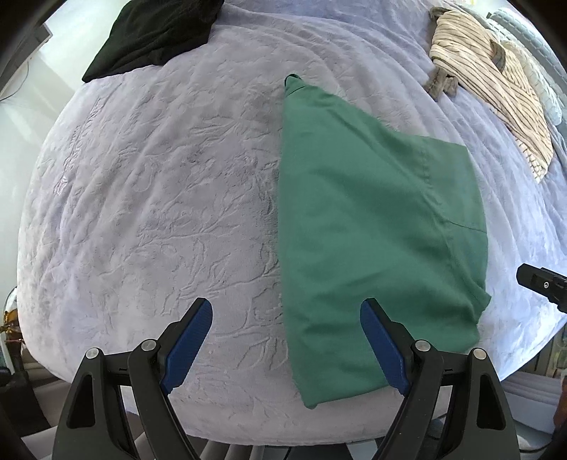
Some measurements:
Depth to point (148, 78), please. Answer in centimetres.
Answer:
30.4 centimetres
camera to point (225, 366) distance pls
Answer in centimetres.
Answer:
19.4 centimetres
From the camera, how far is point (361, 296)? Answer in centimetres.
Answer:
17.9 centimetres
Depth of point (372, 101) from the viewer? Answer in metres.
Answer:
0.263 metres
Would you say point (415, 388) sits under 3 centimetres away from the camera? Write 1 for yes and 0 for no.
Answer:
0
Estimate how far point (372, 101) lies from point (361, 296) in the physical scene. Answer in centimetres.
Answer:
28.3 centimetres
